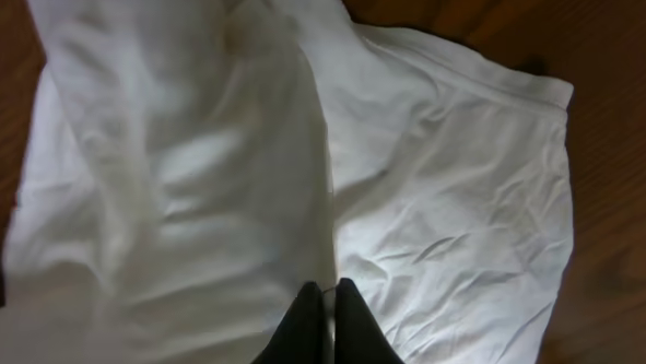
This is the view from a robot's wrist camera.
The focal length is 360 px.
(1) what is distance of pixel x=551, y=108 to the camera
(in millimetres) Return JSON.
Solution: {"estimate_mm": 202}
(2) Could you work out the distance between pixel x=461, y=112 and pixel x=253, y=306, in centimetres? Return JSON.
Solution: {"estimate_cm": 17.9}
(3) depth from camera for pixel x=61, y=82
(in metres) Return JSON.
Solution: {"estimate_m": 0.185}
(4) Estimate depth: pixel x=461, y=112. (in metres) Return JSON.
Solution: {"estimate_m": 0.202}
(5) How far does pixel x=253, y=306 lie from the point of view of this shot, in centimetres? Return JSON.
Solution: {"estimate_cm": 23.5}
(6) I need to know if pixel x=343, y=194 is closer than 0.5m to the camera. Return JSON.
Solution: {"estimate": true}
